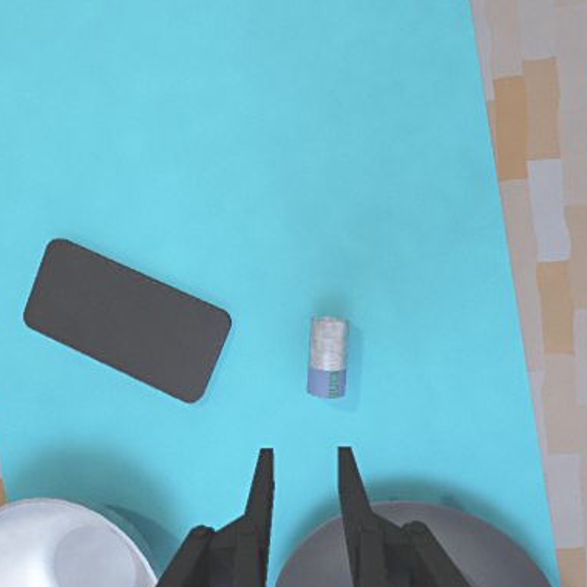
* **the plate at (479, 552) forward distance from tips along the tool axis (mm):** 65
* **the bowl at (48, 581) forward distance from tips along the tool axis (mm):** 109
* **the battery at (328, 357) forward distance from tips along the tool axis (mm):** 81
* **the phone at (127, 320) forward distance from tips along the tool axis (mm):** 121
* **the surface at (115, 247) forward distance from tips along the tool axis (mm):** 137
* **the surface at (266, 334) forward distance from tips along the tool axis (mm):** 114
